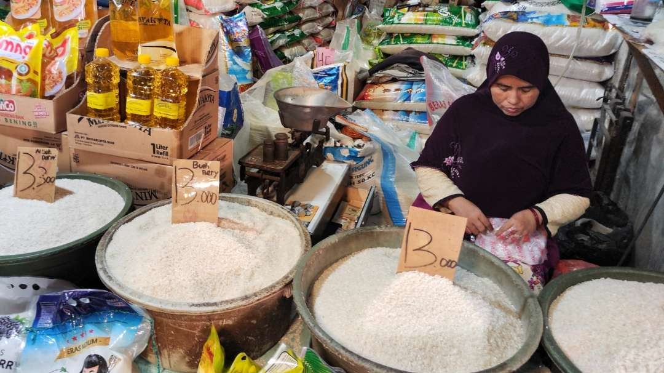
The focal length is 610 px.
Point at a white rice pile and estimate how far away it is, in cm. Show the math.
Location: (416, 315)
Edges: (313, 293), (522, 339)
Size in pixels = √((522 - 313)² + (339 - 293)²) = 214 px
Real size ≈ 44.2 cm
Distance = focal length × real size / size in pixels = 610 × 44.2 / 214 = 126.0 cm
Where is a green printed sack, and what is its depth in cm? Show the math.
Location: (432, 20)
Edges: (383, 20), (479, 20)
Size in pixels = 479 - 383 = 96 px
Real size ≈ 46.4 cm
Distance = focal length × real size / size in pixels = 610 × 46.4 / 96 = 294.8 cm
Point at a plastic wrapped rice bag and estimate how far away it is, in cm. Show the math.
Location: (563, 88)
Edges: (469, 74), (602, 96)
Size in pixels = √((602 - 469)² + (96 - 74)²) = 135 px
Real size ≈ 54.3 cm
Distance = focal length × real size / size in pixels = 610 × 54.3 / 135 = 245.4 cm
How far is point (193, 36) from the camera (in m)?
1.845
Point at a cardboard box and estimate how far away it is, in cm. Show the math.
Location: (152, 173)
Edges: (75, 172), (232, 167)
Size in pixels = √((232 - 75)² + (172 - 167)²) = 157 px
Real size ≈ 43.6 cm
Distance = focal length × real size / size in pixels = 610 × 43.6 / 157 = 169.4 cm
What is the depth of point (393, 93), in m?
2.601
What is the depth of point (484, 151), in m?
1.579
